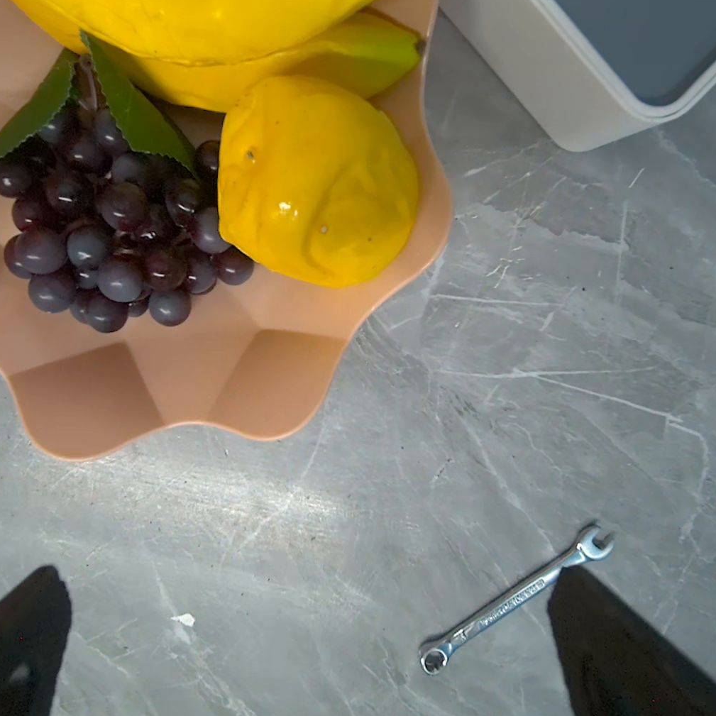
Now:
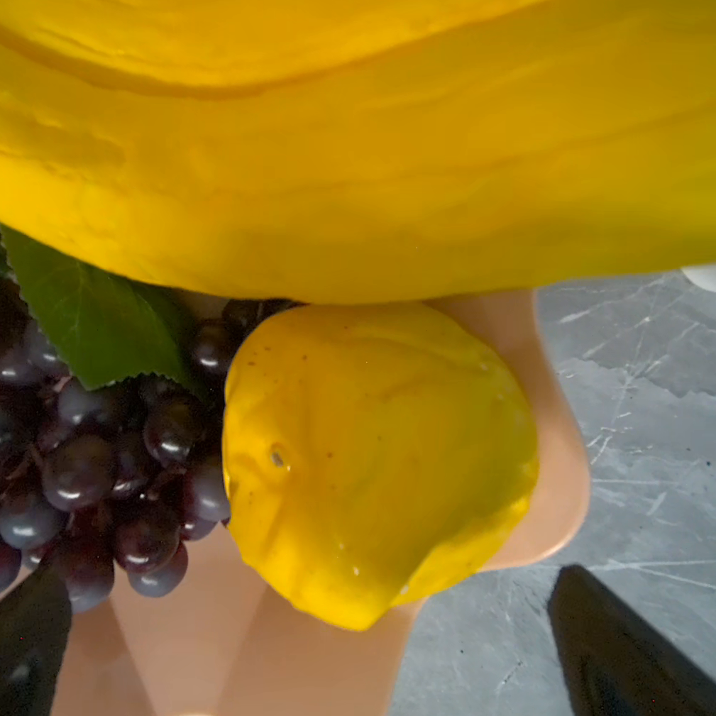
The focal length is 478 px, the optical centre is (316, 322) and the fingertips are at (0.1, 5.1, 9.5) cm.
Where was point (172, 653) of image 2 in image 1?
[175, 378]
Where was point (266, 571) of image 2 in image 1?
[238, 224]
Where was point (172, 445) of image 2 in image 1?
[184, 207]
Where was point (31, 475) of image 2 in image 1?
[90, 222]
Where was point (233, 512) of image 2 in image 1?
[223, 198]
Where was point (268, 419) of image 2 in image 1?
[246, 134]
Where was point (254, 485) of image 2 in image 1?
[236, 177]
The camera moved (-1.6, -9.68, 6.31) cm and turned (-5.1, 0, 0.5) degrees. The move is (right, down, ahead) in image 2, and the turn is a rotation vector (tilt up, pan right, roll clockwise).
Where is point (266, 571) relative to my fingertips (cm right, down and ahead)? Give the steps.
Match in image 1: (238, 224)
Lens distortion: small
With the camera's turn undone = (238, 224) rotated by (5.1, 0, -0.5) degrees = (235, 179)
Parallax in y = 179 − 571 = -392 px
Pixels from centre = 179 − 322 = -143 px
Depth = (focal length × move down − pixels from centre × move ahead) ÷ parallax = (478 × (-9.68) − (-143) × 6.31) ÷ (-392) = (-4627.04 − (-902.33)) ÷ (-392) = -3724.71 ÷ (-392) = 9.5 cm
Right of the camera ≈ -1.0 cm
Down from the camera ≈ 4.6 cm
From the fingertips = (right, down, depth) − fingertips = (-1.0, 4.6, 9.5) − (0.1, 5.1, 9.5) = (-1.1, -0.5, 0.0) cm
If I closed now, would that point be between the fingertips? yes
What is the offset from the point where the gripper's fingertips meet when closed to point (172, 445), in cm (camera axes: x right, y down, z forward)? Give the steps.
Match in image 1: (184, 207)
Lens distortion: small
With the camera's turn undone = (184, 207) rotated by (5.1, 0, -0.5) degrees = (179, 162)
Parallax in y = 162 − 445 = -283 px
Pixels from centre = 162 − 322 = -160 px
Depth = (focal length × move down − pixels from centre × move ahead) ÷ parallax = (478 × (-9.68) − (-160) × 6.31) ÷ (-283) = (-4627.04 − (-1009.6)) ÷ (-283) = -3617.44 ÷ (-283) = 12.8 cm
Right of the camera ≈ -3.9 cm
Down from the camera ≈ 3.1 cm
From the fingertips = (right, down, depth) − fingertips = (-3.9, 3.1, 12.8) − (0.1, 5.1, 9.5) = (-4.0, -2.0, 3.3) cm
If I closed now, would that point be between the fingertips? no
